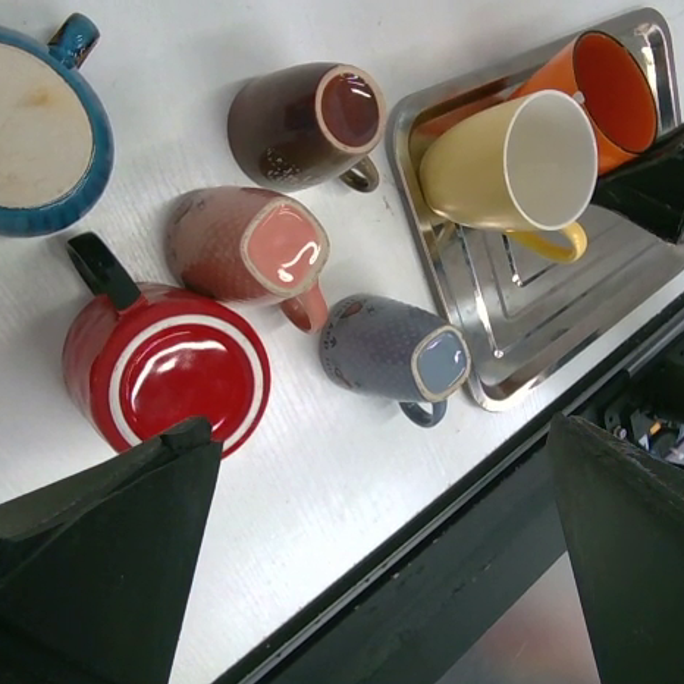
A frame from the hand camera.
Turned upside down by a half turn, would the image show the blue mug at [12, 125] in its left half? no
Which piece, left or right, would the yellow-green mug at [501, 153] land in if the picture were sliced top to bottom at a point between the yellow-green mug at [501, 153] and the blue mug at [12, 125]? right
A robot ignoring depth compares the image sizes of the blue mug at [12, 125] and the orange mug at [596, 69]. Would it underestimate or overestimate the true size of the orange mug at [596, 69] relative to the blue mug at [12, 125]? underestimate
